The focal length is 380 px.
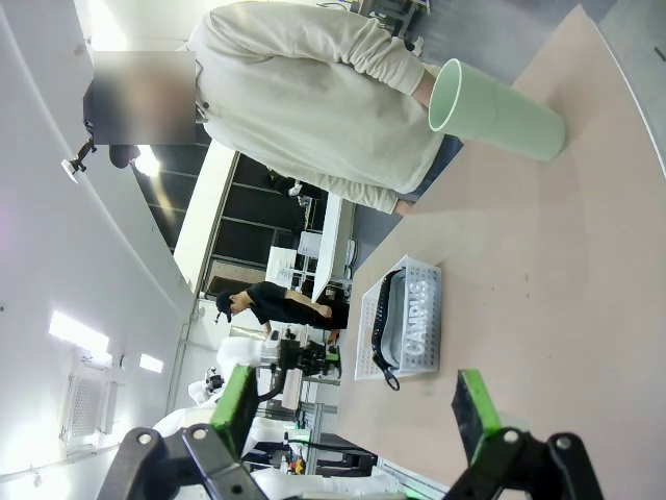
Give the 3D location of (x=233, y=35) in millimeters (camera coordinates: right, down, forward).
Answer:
(-186, -448, 647)

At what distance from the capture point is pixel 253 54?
0.684 metres

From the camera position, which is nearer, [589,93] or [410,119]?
[589,93]

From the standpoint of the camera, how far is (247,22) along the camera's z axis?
0.636 metres

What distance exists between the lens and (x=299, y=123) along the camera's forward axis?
78.2 cm

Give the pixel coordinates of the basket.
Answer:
(368, 319)

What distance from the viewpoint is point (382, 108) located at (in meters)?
0.761

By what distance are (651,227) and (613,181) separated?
0.065 meters

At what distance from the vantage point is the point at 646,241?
22.7 centimetres

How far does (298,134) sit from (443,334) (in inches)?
20.47

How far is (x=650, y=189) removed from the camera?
0.224 meters

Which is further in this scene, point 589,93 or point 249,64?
point 249,64

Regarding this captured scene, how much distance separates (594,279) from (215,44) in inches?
29.81

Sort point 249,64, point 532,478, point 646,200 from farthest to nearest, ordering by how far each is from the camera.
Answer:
point 249,64
point 646,200
point 532,478

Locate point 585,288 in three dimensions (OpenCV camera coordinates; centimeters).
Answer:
(24.1, 2.4, 29.8)

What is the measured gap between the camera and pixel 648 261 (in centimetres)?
22.3

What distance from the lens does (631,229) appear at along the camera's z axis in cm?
24.6

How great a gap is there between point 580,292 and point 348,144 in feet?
2.022
